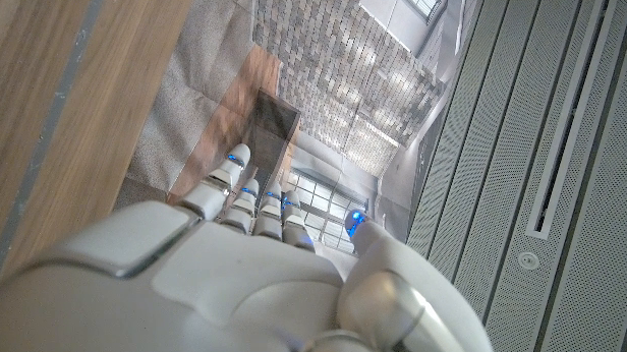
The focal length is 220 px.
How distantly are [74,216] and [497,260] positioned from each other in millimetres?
1552

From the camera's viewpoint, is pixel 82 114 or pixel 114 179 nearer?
pixel 82 114

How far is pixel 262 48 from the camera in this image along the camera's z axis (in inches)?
22.47

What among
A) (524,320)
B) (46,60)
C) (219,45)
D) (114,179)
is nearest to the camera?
(46,60)

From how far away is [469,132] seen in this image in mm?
1475

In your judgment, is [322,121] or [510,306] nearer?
[322,121]

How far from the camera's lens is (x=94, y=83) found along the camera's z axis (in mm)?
273

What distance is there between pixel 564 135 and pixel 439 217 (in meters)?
0.687

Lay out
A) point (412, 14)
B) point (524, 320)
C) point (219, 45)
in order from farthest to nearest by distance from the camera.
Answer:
point (524, 320) → point (412, 14) → point (219, 45)

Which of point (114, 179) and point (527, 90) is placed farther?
point (527, 90)

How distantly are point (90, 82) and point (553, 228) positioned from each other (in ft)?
5.075

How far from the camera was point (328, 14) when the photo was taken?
0.649 metres

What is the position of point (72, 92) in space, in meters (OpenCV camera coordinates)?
(-0.260, -0.084, 0.243)

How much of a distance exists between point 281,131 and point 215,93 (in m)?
0.176

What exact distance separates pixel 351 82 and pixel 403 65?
21.6cm

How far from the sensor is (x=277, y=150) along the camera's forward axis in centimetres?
59.8

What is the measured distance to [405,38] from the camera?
0.764 metres

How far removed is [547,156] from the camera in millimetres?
1102

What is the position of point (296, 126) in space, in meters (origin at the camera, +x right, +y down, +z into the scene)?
(-0.046, -0.122, 0.609)

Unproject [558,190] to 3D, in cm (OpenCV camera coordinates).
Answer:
(110.0, 6.2, 102.7)

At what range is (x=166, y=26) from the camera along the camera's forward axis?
0.411 meters

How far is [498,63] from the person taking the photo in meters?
1.462

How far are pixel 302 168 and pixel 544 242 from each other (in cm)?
116.5
